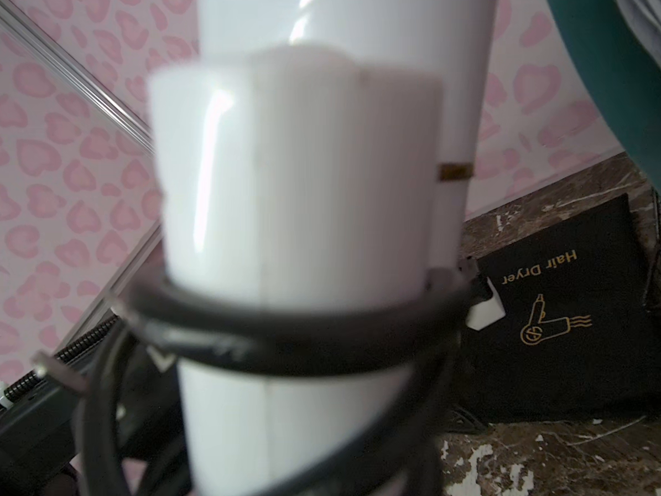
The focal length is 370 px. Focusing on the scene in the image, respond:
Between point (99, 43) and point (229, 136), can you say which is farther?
point (99, 43)

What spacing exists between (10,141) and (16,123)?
0.039m

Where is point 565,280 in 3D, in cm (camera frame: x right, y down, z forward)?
(27.7, 3.8, 45.9)

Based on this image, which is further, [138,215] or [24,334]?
[138,215]

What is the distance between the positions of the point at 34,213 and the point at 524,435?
842 mm

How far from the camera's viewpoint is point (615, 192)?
0.500 m

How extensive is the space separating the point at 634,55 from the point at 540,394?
0.288m

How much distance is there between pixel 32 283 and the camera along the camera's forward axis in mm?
633

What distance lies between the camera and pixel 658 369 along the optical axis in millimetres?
325

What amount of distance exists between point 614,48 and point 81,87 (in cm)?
89.0

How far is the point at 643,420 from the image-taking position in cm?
32.6

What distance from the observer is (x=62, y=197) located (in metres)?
0.707

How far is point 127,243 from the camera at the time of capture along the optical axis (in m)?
0.761

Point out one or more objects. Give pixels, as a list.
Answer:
- dryer [296, 206]

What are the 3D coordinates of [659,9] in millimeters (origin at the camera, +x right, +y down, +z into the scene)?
(177, -119, 225)

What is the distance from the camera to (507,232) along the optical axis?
0.593 m

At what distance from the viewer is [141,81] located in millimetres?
763

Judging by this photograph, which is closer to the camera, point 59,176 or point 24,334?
point 24,334
